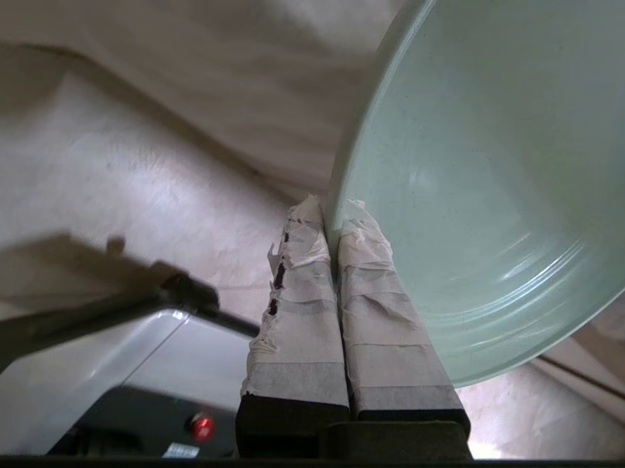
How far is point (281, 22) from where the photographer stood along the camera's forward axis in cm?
19.0

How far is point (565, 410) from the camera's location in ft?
5.52

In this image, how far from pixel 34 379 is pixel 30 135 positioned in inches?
12.41

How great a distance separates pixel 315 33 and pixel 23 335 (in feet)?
1.27

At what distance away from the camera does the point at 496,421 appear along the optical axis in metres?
1.39

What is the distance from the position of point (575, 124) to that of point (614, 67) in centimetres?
2.4

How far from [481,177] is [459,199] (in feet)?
0.04

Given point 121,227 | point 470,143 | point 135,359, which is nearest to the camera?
point 470,143

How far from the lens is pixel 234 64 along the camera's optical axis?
0.23m

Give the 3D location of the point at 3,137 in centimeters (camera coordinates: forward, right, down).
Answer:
(50.2, -38.0, -11.9)

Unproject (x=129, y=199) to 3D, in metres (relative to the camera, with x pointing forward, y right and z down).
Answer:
(0.605, -0.266, -0.051)

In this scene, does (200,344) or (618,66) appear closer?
(618,66)

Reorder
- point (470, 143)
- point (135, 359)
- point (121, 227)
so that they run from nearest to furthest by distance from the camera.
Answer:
point (470, 143), point (135, 359), point (121, 227)

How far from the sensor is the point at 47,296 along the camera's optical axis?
1.863ft

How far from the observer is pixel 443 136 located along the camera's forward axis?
6.03 inches

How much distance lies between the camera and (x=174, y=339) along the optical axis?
42.9 cm

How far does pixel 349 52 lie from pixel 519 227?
11.3cm

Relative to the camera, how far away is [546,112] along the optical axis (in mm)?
169

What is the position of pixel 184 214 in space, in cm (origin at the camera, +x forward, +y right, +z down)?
(65.6, -20.0, -3.2)

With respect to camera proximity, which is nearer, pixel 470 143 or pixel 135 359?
pixel 470 143

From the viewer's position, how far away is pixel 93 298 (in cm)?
60.5

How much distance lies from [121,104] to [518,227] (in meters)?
0.55

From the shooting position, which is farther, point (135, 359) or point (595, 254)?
point (135, 359)
